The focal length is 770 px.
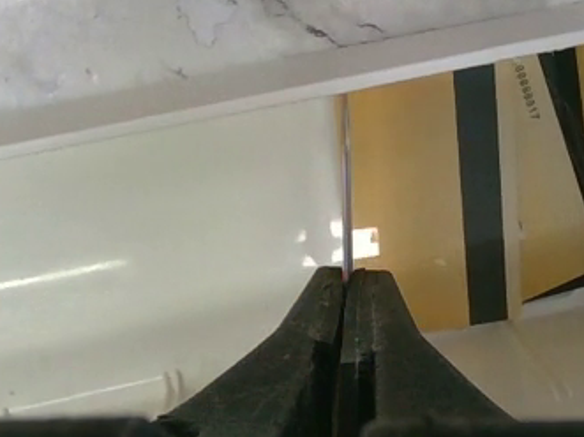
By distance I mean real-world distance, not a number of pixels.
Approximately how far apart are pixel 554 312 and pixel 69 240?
0.512 feet

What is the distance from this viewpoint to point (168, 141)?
0.235 metres

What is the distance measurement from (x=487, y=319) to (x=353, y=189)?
0.204ft

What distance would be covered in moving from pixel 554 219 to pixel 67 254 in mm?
152

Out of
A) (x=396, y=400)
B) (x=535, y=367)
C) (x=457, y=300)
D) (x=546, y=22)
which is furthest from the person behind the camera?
(x=457, y=300)

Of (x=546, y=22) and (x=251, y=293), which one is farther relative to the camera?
(x=251, y=293)

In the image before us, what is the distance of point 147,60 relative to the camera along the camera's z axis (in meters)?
0.228

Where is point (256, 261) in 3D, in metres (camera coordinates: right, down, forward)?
(-0.010, 0.014, 0.246)

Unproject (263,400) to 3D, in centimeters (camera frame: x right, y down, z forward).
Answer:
(-0.3, 2.0, 8.4)

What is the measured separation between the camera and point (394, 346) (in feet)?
0.331

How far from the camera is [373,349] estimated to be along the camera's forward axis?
99 millimetres

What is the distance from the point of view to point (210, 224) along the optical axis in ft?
0.796

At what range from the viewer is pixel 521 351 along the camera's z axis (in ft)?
0.760

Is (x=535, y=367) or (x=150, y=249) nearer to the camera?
(x=535, y=367)

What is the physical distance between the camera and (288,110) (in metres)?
0.233

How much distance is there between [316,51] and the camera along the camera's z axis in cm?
22.7

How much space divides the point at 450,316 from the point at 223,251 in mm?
76

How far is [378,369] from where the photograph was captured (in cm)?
9.2

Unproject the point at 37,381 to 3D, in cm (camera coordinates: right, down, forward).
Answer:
(-7.9, 5.2, 25.6)

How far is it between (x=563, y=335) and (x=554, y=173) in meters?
0.051

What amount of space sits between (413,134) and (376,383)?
150mm

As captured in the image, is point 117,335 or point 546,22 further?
point 117,335

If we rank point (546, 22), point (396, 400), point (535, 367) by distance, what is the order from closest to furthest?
point (396, 400) → point (546, 22) → point (535, 367)
